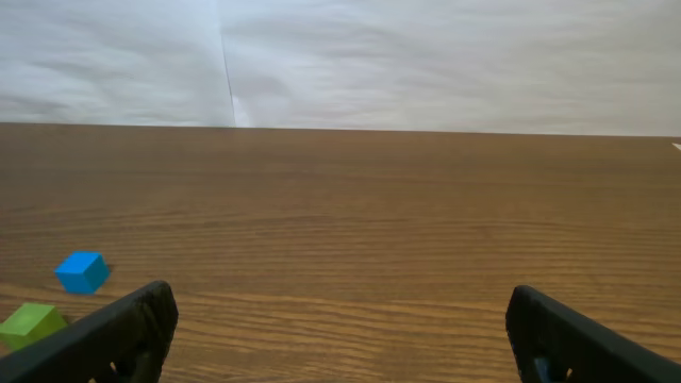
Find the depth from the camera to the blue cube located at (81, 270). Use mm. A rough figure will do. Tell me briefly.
Looks like 308 mm.
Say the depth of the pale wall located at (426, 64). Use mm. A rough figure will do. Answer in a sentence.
The camera is 560 mm from the pale wall located at (426, 64).
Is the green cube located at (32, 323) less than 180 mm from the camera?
No.
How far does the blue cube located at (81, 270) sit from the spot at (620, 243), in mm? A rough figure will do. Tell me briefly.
Close to 539 mm.
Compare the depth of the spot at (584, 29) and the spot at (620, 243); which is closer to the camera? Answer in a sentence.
The spot at (620, 243) is nearer.
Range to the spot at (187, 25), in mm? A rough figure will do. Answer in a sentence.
It's about 551 mm away.
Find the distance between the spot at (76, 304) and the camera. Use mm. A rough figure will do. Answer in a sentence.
The spot at (76, 304) sits about 309 mm away.
